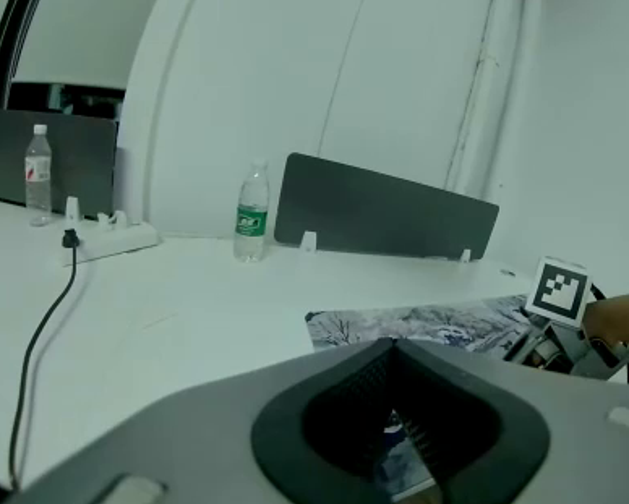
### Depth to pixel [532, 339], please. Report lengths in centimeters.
Roughly 20.3 centimeters from the viewpoint.

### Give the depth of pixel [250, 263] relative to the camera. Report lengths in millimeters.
Somewhere near 576 millimeters.

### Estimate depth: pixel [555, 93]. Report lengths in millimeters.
Maybe 593 millimeters.

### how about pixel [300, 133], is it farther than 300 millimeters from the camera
Yep

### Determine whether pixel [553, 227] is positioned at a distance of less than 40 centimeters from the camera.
Nope

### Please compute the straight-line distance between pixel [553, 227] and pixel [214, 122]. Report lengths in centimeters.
It's about 128.4 centimeters.

